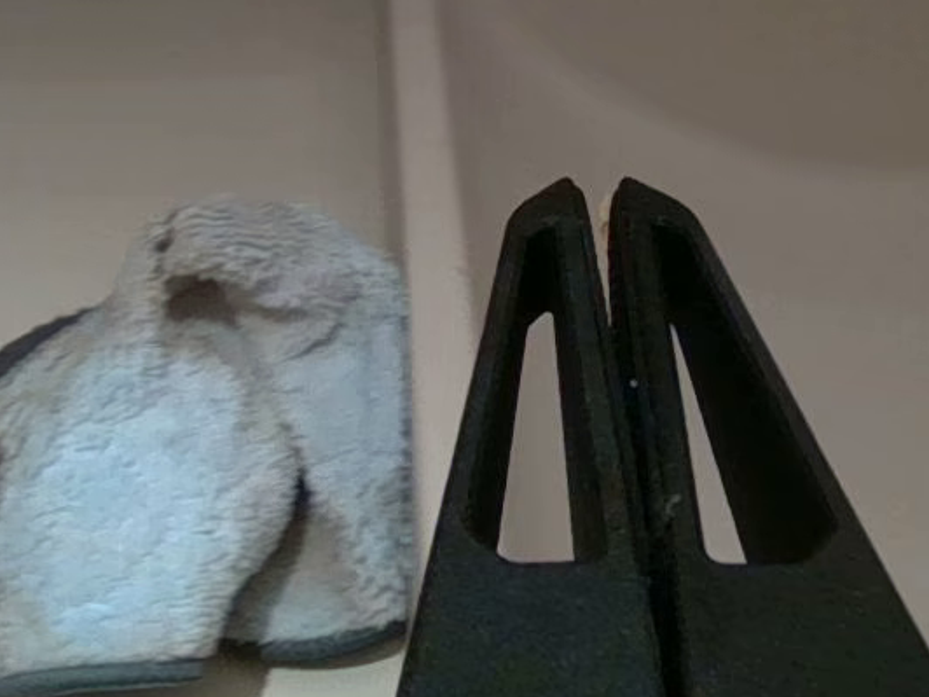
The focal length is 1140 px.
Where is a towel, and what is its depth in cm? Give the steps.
Position in the image: (189, 409)
Endpoints: (109, 297), (149, 684)
Size in the image = sqrt((149 - 109)**2 + (684 - 297)**2) = 389 px
True size ~ 8.8 cm
Distance = focal length * true size / size in the image = 1140 * 8.8 / 389 = 25.8 cm
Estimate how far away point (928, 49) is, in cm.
47.5
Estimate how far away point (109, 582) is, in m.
0.240
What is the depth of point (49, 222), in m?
0.386
